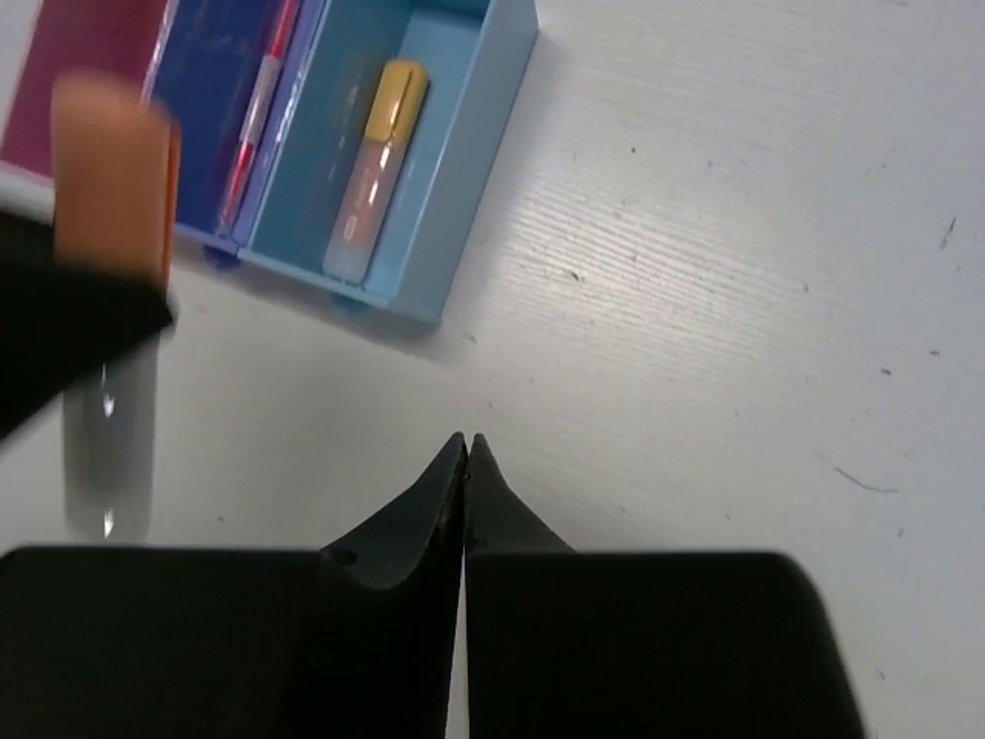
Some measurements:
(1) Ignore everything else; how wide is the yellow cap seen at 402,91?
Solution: approximately 23 millimetres
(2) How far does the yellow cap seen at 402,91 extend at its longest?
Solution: approximately 41 millimetres
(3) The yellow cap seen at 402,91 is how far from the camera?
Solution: approximately 303 millimetres
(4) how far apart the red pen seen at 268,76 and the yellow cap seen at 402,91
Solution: approximately 86 millimetres
